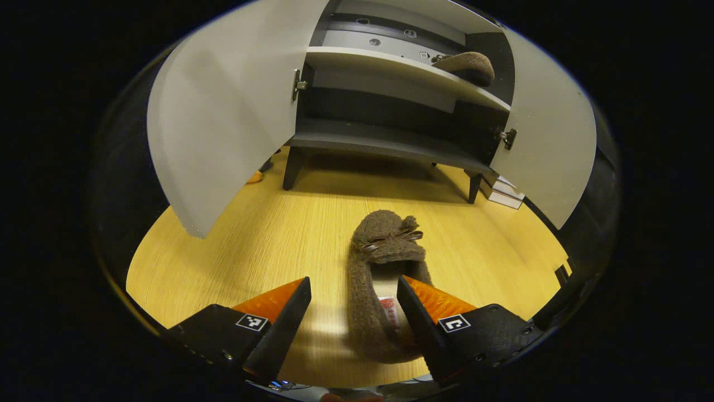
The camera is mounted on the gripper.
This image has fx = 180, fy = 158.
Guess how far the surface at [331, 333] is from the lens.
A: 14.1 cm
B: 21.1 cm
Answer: A
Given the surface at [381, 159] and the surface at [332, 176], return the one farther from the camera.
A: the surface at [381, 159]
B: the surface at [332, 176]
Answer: A
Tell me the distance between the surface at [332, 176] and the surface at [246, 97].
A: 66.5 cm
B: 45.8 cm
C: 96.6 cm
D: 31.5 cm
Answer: D
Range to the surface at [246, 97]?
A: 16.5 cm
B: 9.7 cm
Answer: B
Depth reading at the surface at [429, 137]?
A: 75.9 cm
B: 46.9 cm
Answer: B
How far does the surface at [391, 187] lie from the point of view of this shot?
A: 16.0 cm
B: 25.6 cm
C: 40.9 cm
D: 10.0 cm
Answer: C
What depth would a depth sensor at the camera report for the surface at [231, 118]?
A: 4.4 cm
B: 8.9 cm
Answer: B
